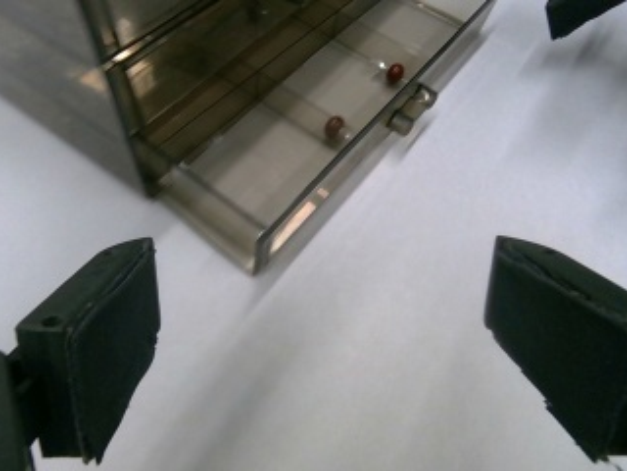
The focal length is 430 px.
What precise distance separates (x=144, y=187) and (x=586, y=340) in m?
0.162

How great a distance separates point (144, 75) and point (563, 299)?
14.0cm

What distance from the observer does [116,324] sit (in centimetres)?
7.2

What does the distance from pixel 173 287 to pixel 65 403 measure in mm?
108

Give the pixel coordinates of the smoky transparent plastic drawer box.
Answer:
(61,67)

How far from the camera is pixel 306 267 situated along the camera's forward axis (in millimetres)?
179

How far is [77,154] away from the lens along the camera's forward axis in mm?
195

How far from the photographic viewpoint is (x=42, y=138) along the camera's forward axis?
7.75 inches

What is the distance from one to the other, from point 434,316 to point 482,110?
132 mm

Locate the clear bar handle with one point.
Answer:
[410, 108]

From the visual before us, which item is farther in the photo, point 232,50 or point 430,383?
point 232,50

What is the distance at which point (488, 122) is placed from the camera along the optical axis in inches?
9.46

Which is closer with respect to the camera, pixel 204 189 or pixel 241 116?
pixel 204 189

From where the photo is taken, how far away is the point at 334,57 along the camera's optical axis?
25.2cm

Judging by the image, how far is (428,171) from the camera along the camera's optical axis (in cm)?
21.6

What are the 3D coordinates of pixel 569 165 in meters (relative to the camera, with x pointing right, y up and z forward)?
(0.131, 0.036, 0.229)

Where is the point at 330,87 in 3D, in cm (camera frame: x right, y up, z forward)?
(0.9, 8.2, 23.8)

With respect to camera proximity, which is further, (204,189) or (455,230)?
(455,230)

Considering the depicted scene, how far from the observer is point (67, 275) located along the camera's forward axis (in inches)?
6.43
